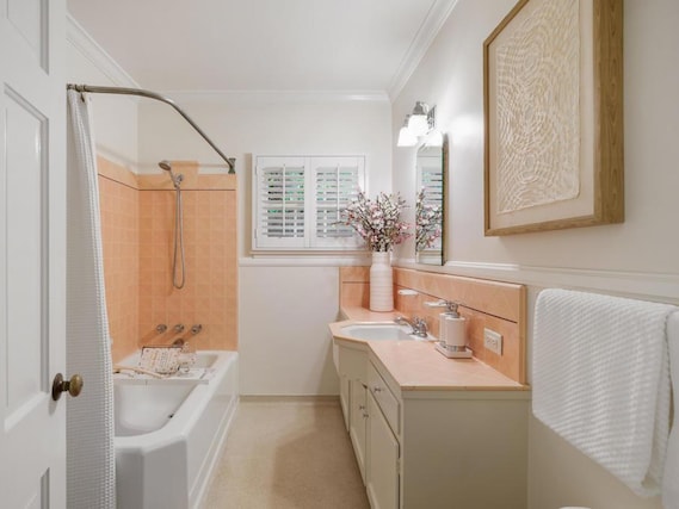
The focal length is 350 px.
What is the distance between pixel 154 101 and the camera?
2821 millimetres

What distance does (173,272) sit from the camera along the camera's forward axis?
2.76 meters

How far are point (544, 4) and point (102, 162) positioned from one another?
247cm

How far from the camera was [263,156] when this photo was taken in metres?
2.86

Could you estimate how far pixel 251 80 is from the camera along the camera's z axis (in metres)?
2.65

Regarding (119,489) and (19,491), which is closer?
(19,491)

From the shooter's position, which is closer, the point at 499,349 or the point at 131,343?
the point at 499,349

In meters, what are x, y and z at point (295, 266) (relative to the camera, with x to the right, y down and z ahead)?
(-0.38, 0.10, 2.90)

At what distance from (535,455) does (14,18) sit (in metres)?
1.83

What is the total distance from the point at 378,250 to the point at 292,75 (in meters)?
1.47

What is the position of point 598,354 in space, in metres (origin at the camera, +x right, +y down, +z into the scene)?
(0.58, 0.22, 0.81)

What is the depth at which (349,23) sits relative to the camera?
2.02 metres

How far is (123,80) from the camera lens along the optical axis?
2.50 meters

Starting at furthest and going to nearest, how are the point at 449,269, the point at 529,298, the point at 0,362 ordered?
the point at 449,269 > the point at 529,298 > the point at 0,362

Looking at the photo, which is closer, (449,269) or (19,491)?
(19,491)

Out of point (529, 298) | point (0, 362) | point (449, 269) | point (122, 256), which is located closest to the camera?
point (0, 362)

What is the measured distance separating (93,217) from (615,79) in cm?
158

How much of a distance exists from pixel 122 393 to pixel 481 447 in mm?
2036

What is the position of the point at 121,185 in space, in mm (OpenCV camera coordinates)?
(-1608, -510, 2478)

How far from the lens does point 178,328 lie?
2757mm

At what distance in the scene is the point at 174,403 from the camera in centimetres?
209

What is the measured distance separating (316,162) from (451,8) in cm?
141

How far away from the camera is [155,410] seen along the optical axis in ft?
6.88
